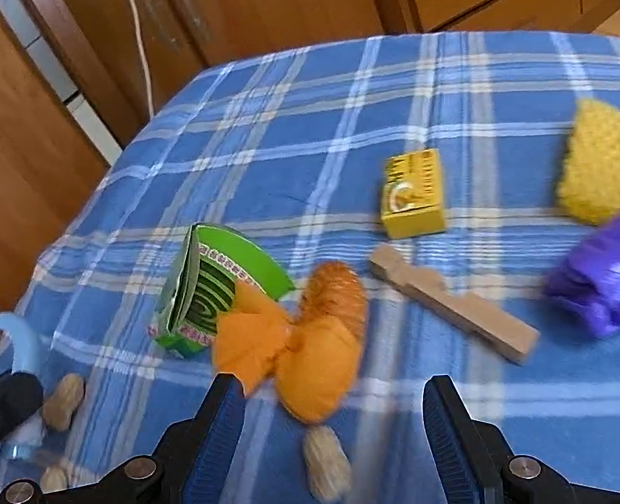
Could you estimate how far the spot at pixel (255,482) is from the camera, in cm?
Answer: 14.2 centimetres
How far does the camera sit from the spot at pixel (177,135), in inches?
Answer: 13.4 inches
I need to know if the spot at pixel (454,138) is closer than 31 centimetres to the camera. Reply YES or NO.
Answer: YES
